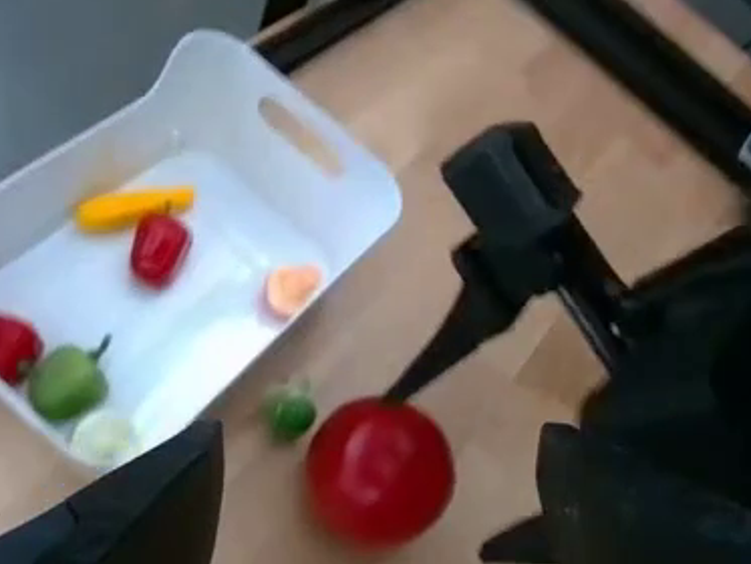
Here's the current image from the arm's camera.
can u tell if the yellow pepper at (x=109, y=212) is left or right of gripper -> left
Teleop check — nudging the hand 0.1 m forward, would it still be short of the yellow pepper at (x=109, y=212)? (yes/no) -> yes
